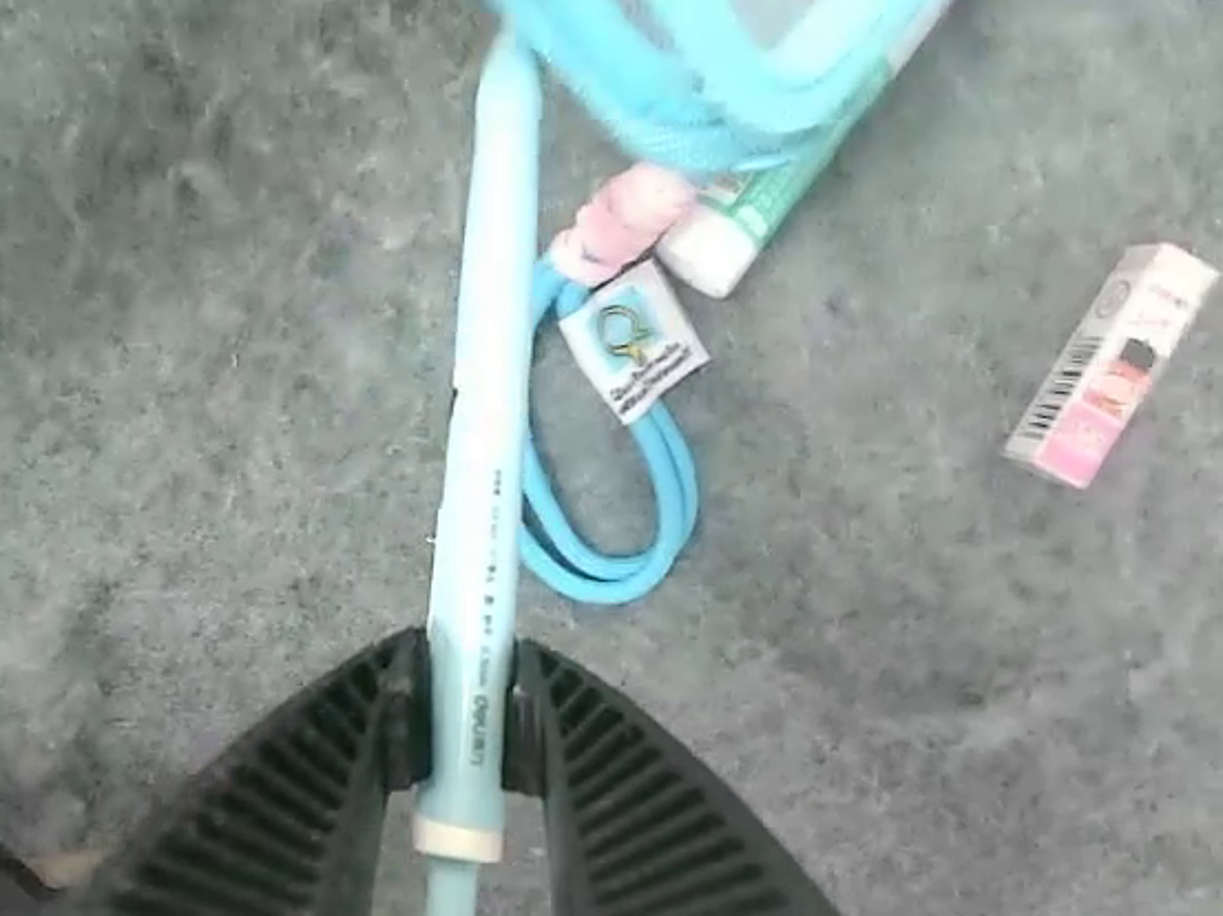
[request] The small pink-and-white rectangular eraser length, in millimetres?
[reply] 59
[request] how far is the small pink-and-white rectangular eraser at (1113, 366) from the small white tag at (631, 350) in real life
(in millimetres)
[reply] 115
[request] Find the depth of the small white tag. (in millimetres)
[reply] 231
